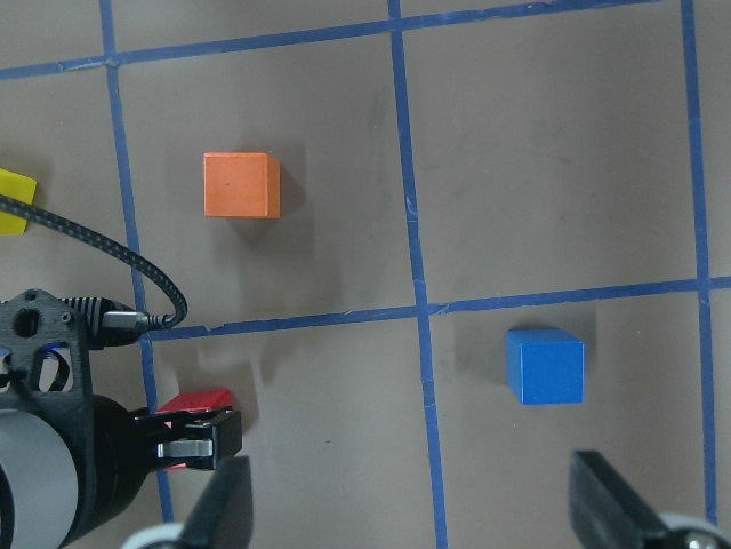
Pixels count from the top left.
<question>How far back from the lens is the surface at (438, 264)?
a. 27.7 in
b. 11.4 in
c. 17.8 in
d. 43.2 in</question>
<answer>c</answer>
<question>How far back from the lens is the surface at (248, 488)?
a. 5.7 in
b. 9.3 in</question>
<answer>a</answer>
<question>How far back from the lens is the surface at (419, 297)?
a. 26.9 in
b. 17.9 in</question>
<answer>b</answer>
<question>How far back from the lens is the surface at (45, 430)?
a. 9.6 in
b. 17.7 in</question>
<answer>a</answer>
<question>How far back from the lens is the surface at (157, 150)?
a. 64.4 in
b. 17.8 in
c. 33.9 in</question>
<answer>b</answer>
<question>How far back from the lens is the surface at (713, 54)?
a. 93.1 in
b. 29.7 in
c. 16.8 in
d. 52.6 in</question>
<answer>c</answer>
